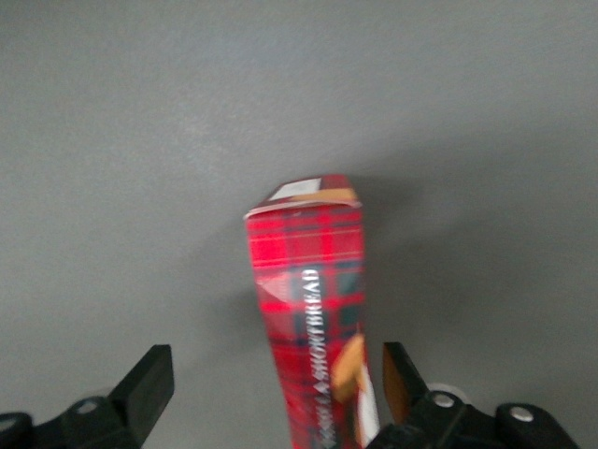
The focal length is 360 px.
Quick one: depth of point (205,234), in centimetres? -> 23.0 centimetres
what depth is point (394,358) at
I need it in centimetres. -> 13.0 centimetres
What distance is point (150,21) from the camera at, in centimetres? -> 20.5 centimetres
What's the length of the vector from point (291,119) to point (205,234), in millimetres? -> 89 millimetres
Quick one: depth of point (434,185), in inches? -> 8.6 inches
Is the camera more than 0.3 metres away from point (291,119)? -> nope
